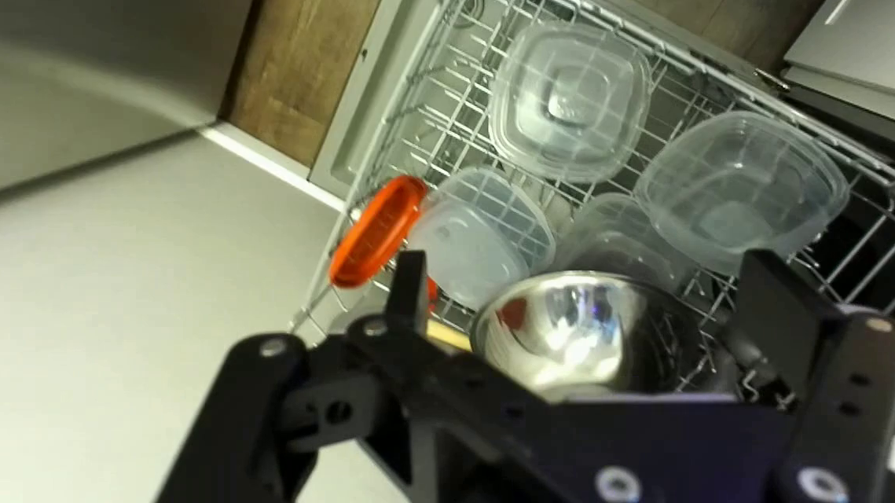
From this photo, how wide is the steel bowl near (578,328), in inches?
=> I'd put it at 4.8in.
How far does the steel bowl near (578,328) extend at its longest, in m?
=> It's about 0.268m long.
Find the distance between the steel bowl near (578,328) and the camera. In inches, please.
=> It's roughly 25.8in from the lens.
